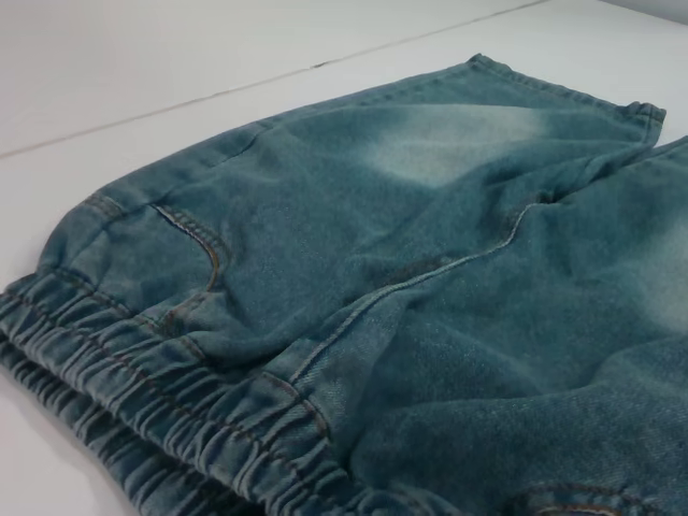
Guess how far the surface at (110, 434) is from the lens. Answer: About 23.4 cm
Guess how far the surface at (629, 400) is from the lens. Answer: About 25.1 cm
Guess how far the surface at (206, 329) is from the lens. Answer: About 27.0 cm
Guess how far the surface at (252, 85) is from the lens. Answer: About 53.3 cm
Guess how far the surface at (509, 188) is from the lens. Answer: About 38.2 cm
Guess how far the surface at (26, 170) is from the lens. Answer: About 39.2 cm
